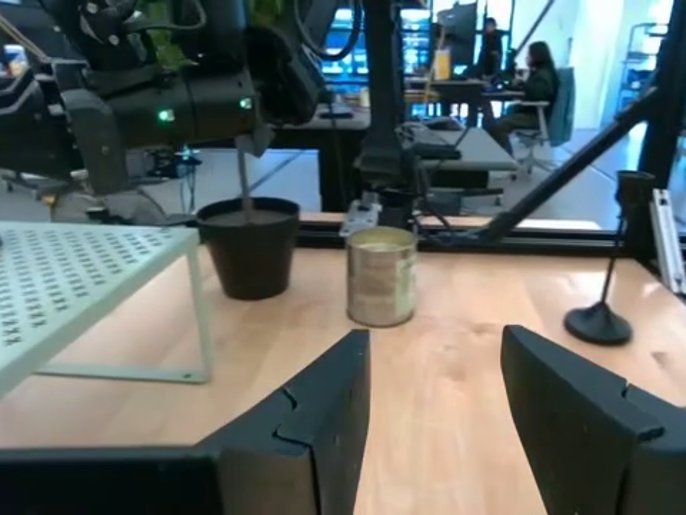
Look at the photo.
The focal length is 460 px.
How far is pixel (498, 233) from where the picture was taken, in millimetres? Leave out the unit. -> 667
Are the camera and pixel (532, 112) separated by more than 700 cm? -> nope
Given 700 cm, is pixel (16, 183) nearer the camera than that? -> yep
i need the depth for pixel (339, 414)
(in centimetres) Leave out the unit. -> 7.1
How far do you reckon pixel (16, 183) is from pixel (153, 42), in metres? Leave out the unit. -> 4.665
